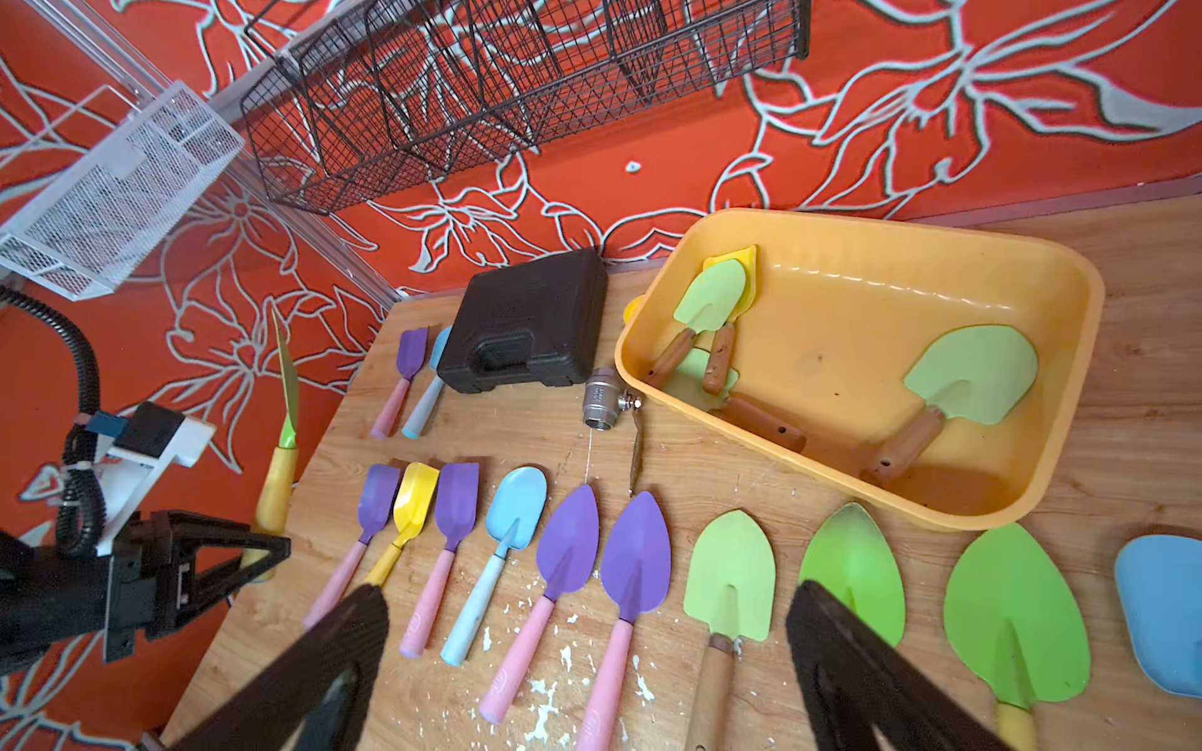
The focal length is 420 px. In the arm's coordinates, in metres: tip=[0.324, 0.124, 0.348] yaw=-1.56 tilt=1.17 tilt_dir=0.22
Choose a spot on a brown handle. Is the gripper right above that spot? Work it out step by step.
Brown handle: at (707, 723)
Going straight down, the gripper lands at: (771, 686)
Error right in the image ≈ -0.046 m
Error up in the image ≈ -0.023 m
Image right, in the arm's axes = (cos(yaw), sin(yaw)) = (cos(-1.56), sin(-1.56)) = (0.011, -1.000)
Image up, in the arm's axes = (-sin(yaw), cos(yaw)) = (1.000, 0.011)
Move = error right × image right + error up × image up = -0.046 × (0.011, -1.000) + (-0.023) × (1.000, 0.011) = (-0.024, 0.046) m
Goal = tip + move = (0.324, 0.124) + (-0.024, 0.046) = (0.300, 0.170) m
Distance to move = √((-0.024)² + 0.046²) = 0.052 m
Lined up (within 0.02 m)? 0.052 ≥ 0.02, so no
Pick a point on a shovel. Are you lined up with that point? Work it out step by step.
Shovel: at (519, 499)
Going straight down, the gripper lands at: (771, 686)
Error right in the image ≈ -0.245 m
Error up in the image ≈ 0.174 m
Image right, in the arm's axes = (cos(yaw), sin(yaw)) = (cos(-1.56), sin(-1.56)) = (0.011, -1.000)
Image up, in the arm's axes = (-sin(yaw), cos(yaw)) = (1.000, 0.011)
Move = error right × image right + error up × image up = -0.245 × (0.011, -1.000) + 0.174 × (1.000, 0.011) = (0.171, 0.247) m
Goal = tip + move = (0.324, 0.124) + (0.171, 0.247) = (0.495, 0.371) m
Distance to move = √(0.171² + 0.247²) = 0.300 m
Lined up (within 0.02 m)? 0.300 ≥ 0.02, so no
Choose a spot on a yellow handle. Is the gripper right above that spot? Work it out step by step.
Yellow handle: at (1016, 723)
Going straight down, the gripper lands at: (771, 686)
Error right in the image ≈ 0.143 m
Error up in the image ≈ -0.020 m
Image right, in the arm's axes = (cos(yaw), sin(yaw)) = (cos(-1.56), sin(-1.56)) = (0.011, -1.000)
Image up, in the arm's axes = (-sin(yaw), cos(yaw)) = (1.000, 0.011)
Move = error right × image right + error up × image up = 0.143 × (0.011, -1.000) + (-0.020) × (1.000, 0.011) = (-0.018, -0.143) m
Goal = tip + move = (0.324, 0.124) + (-0.018, -0.143) = (0.306, -0.019) m
Distance to move = √((-0.018)² + (-0.143)²) = 0.144 m
Lined up (within 0.02 m)? 0.144 ≥ 0.02, so no
